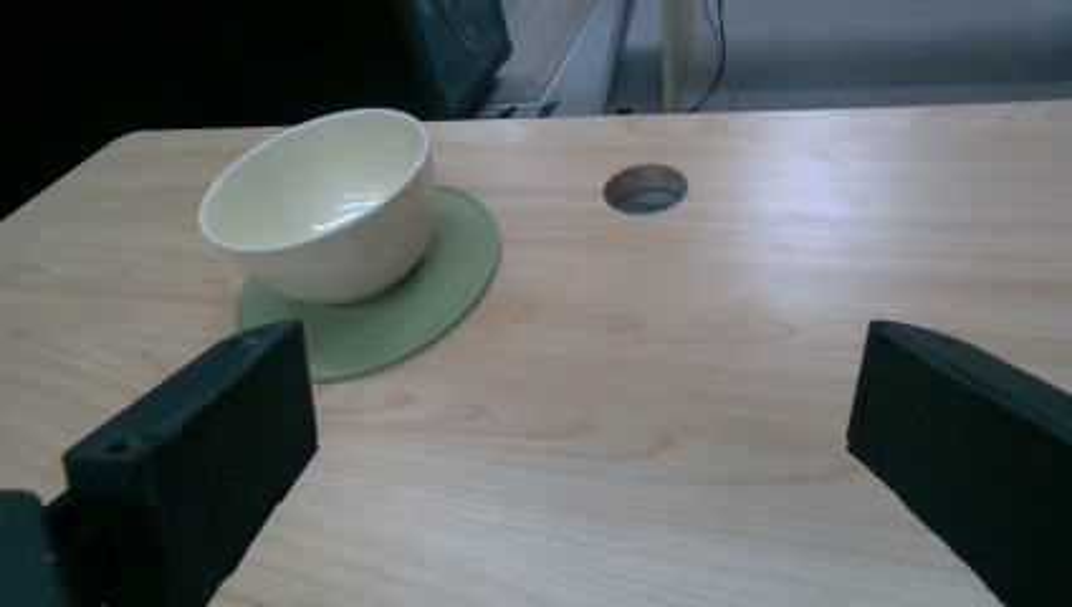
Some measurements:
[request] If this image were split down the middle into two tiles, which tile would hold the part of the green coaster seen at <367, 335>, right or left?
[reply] left
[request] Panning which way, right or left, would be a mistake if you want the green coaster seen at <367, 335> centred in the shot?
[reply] right
